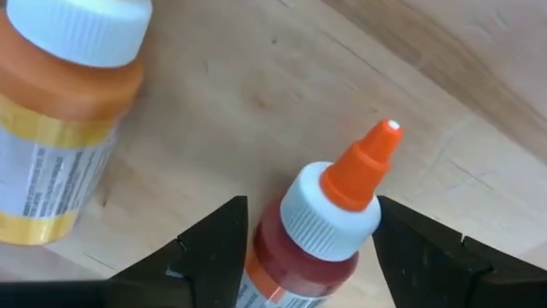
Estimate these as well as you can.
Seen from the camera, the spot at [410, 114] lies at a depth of 9 cm.
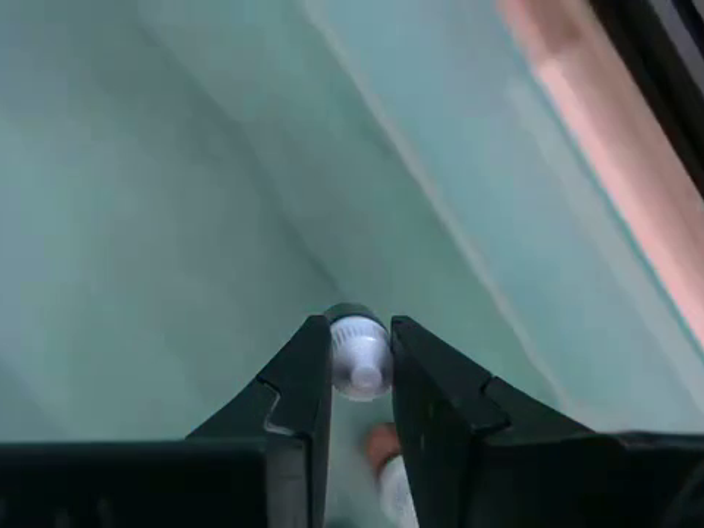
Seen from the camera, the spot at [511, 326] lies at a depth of 17 cm.
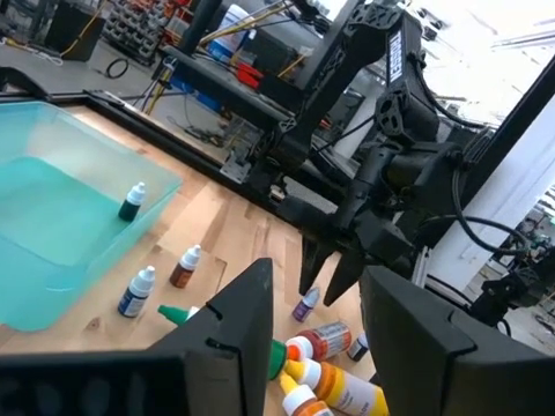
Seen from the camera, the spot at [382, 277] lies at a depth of 9 cm.
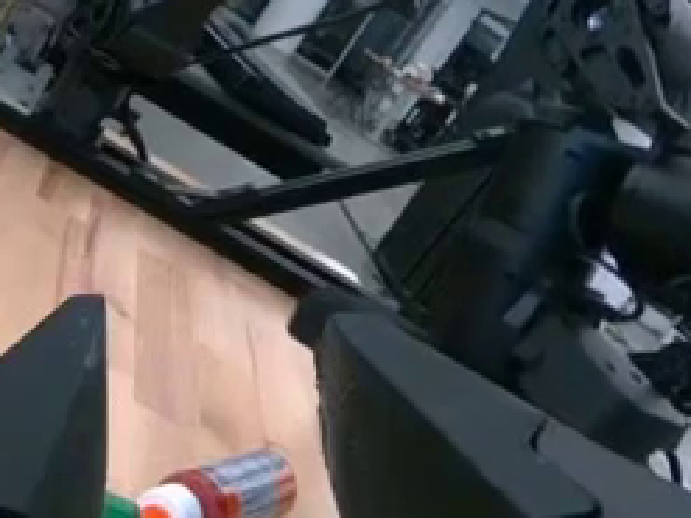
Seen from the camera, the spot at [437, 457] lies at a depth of 8 cm.
